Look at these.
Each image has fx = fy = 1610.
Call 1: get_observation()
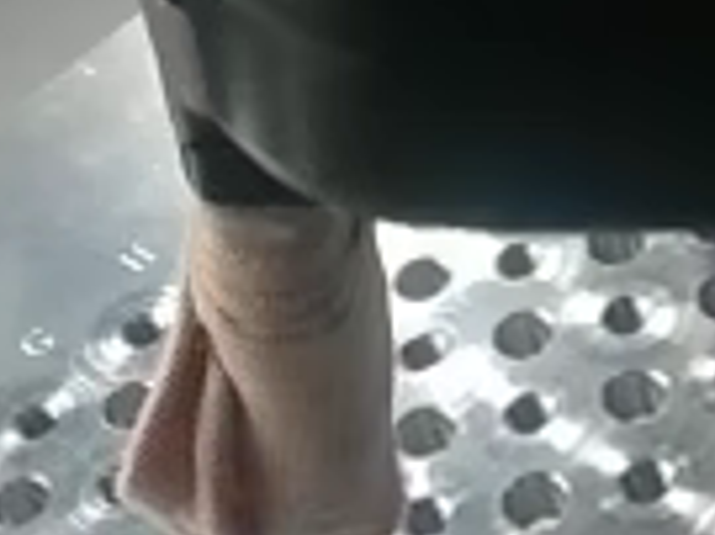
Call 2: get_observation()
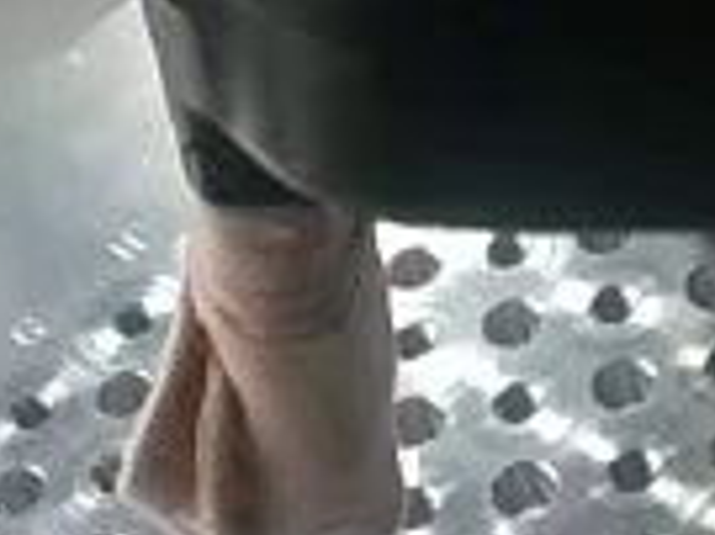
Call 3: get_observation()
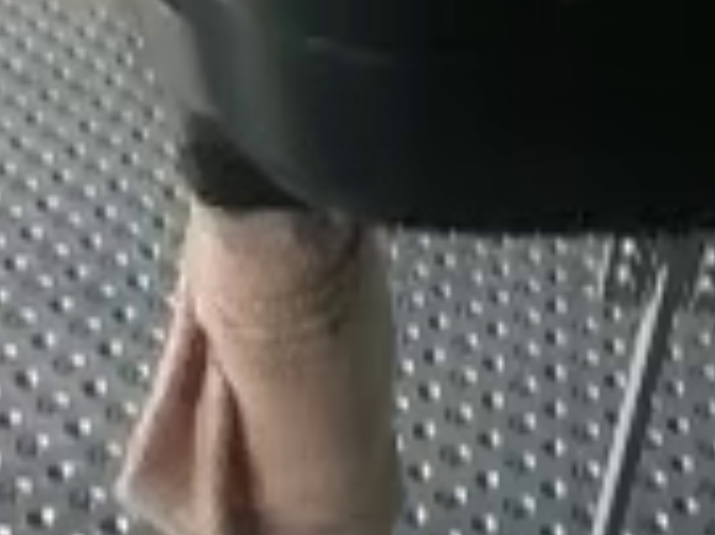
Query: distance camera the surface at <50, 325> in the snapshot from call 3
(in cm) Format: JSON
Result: {"result_cm": 51.7}
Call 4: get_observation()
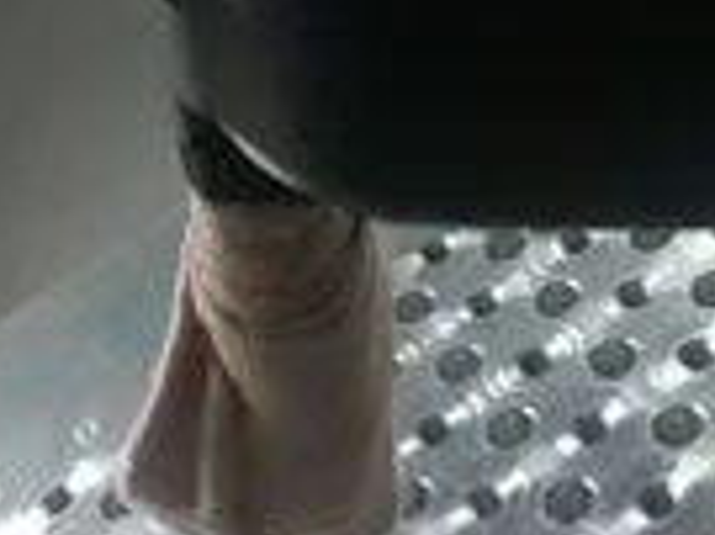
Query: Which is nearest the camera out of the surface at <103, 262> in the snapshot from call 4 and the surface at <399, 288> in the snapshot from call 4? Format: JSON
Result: {"result": "surface at <399, 288> in the snapshot from call 4"}
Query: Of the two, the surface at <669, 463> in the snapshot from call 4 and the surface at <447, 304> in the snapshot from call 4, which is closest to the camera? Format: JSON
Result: {"result": "surface at <669, 463> in the snapshot from call 4"}
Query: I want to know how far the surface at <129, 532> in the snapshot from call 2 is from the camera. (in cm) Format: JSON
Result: {"result_cm": 21.4}
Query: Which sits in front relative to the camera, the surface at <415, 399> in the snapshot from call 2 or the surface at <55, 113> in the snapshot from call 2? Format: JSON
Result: {"result": "surface at <415, 399> in the snapshot from call 2"}
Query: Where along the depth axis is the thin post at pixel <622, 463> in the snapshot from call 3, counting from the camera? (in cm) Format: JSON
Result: {"result_cm": 39.4}
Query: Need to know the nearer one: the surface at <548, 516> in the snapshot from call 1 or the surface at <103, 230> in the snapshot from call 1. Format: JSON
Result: {"result": "surface at <548, 516> in the snapshot from call 1"}
